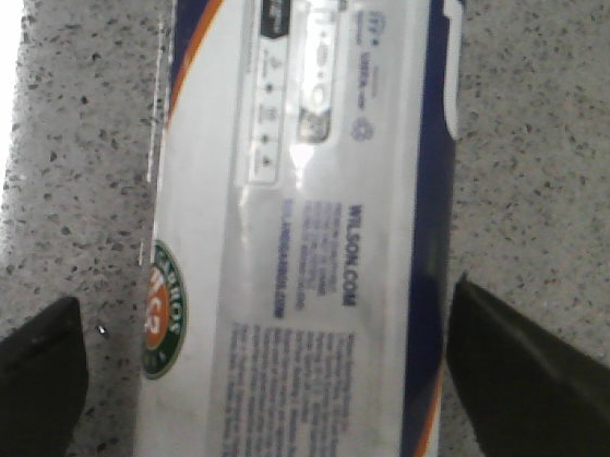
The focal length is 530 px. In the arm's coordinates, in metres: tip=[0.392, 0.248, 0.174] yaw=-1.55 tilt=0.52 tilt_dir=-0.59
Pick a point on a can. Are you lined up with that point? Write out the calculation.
Can: at (296, 301)
Going straight down, the gripper lands at: (268, 329)
Gap right in the picture ≈ -0.007 m, ignoring height (the point only appears right of the landing spot because of the viewpoint)
Gap up in the picture ≈ 0.011 m
Picture right, in the arm's axes = (cos(yaw), sin(yaw)) = (cos(-1.55), sin(-1.55)) = (0.021, -1.000)
Picture up, in the arm's axes = (-sin(yaw), cos(yaw)) = (1.000, 0.021)
Move = gap right · picture right + gap up · picture up = -0.007 · (0.021, -1.000) + 0.011 · (1.000, 0.021) = (0.011, 0.007) m
Goal = tip + move = (0.392, 0.248) + (0.011, 0.007) = (0.403, 0.255) m
Length of the move = √(0.011² + 0.007²) = 0.013 m
Lined up (within 0.02 m)? 0.013 < 0.02, so yes
